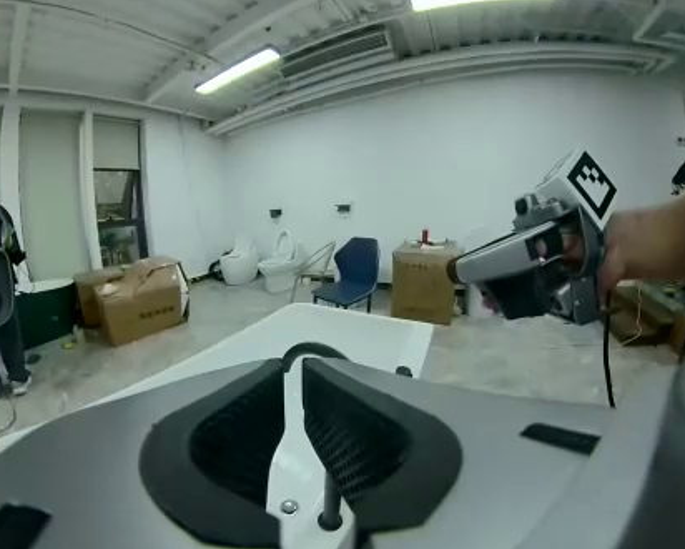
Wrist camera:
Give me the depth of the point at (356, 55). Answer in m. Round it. It's roughly 2.01 metres from the lens.
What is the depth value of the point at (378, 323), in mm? The point at (378, 323) sits about 1195 millimetres away.
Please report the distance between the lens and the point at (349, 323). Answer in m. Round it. It's 1.24 metres away.
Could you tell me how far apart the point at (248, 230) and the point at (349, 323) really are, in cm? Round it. 337 centimetres or so.
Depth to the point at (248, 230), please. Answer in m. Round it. Estimated at 4.02 metres.
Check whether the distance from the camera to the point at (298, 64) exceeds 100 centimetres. yes
